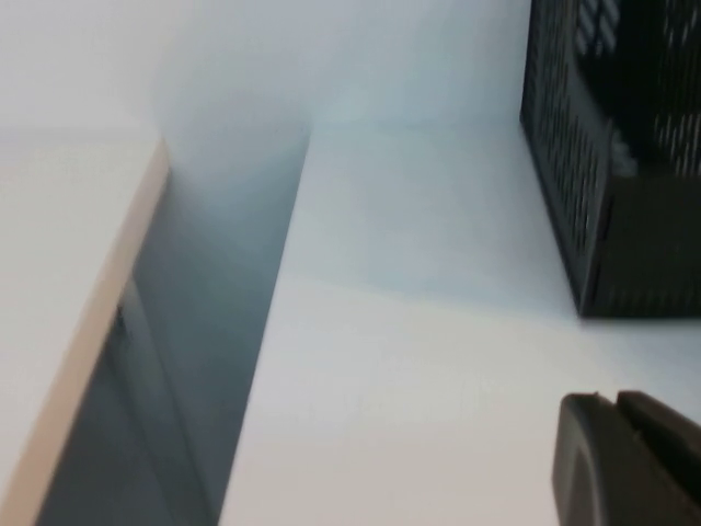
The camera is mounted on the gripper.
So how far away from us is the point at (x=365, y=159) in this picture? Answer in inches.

That's 23.0 inches.

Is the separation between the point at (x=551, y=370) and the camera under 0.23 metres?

Nope

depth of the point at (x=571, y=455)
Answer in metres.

I'd say 0.104 metres.

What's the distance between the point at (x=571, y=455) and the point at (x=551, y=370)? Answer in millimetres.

Looks like 282 millimetres.

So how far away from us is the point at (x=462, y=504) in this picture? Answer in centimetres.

Maybe 30.7 centimetres.

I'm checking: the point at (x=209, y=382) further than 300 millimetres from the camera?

Yep

